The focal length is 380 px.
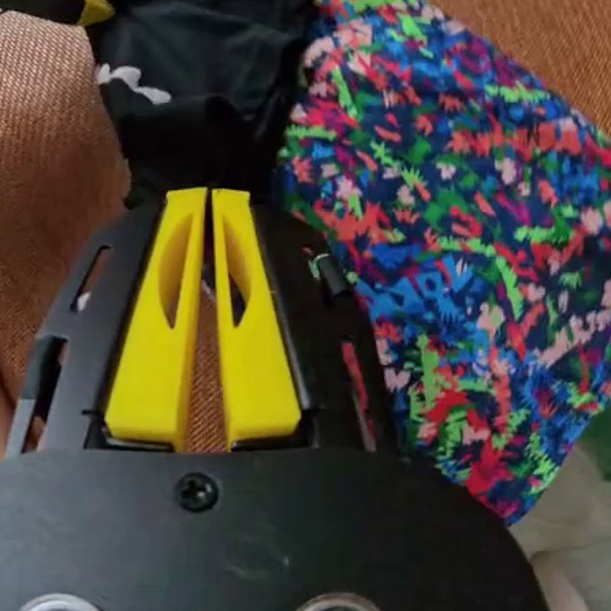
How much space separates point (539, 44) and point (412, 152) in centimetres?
16.2

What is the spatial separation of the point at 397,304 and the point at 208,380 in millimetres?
133

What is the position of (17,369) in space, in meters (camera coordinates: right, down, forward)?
(-0.251, 0.074, 0.286)

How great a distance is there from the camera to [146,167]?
239 mm

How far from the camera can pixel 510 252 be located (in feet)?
0.767

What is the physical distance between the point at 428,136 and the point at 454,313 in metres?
0.116

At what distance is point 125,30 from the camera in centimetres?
22.9

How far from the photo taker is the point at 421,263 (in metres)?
0.242

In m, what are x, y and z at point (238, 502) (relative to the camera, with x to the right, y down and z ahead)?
(-0.008, 0.029, 0.053)

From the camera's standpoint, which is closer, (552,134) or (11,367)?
(552,134)

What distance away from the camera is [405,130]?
238 mm

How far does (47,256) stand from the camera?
0.277 meters

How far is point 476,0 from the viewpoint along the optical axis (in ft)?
0.783

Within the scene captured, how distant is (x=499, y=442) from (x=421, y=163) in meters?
0.193

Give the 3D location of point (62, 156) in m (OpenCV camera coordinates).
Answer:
(-0.211, -0.122, 0.270)

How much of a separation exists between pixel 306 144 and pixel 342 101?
0.040m

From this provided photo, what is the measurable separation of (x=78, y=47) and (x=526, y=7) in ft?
1.375

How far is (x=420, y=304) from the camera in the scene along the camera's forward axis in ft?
0.801

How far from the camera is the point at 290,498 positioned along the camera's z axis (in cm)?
5.4
